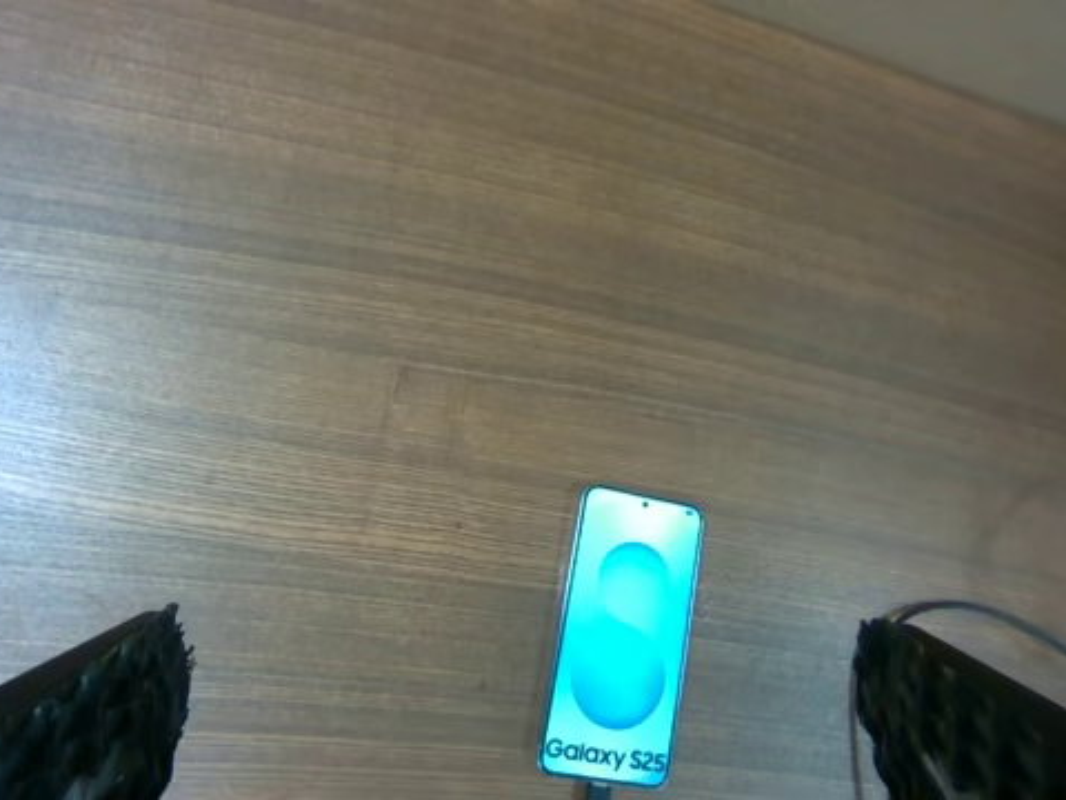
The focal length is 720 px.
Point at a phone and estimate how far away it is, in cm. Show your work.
Pixel: (627, 618)
Endpoints: (560, 628), (688, 646)
Size in pixels = √((688 - 560)² + (646 - 628)²) = 129 px
True size ≈ 7.0 cm
Depth = focal length × true size / size in pixels = 720 × 7.0 / 129 = 39.1 cm
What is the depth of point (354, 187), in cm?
38.9
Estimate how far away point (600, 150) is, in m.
0.433
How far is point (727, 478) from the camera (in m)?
0.415
